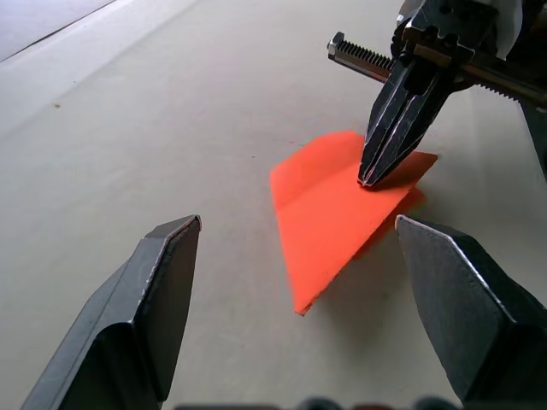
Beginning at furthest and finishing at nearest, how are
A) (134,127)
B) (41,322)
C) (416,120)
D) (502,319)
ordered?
(134,127) > (416,120) > (41,322) > (502,319)

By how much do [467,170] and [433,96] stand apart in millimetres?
98

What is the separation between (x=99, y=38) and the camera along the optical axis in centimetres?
25.2

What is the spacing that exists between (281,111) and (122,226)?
0.435 ft

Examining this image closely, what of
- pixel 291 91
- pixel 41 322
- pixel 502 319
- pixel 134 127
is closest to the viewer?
pixel 502 319

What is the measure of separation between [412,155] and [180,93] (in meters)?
0.156

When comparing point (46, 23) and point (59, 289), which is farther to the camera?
point (46, 23)

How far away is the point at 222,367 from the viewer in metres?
0.132

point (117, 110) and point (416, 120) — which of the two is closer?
point (416, 120)

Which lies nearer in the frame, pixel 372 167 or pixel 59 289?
pixel 59 289

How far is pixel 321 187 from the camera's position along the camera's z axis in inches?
7.26

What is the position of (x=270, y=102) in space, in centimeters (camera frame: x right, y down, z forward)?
(-0.2, -7.2, 24.1)

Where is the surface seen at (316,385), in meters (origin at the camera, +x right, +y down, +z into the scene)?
(0.017, 0.072, 0.133)

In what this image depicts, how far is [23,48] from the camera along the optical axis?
22.7cm

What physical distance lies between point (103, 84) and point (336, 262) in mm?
191

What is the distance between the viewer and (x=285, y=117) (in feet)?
0.765

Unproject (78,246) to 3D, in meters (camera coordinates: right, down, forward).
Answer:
(-0.088, 0.019, 0.150)

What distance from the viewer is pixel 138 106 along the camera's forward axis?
0.710 ft

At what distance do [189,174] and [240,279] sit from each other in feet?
0.228

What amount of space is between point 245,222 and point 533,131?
0.266 meters

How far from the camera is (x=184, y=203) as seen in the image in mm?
175

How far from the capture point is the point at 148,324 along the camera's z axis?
62mm

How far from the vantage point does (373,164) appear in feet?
0.559
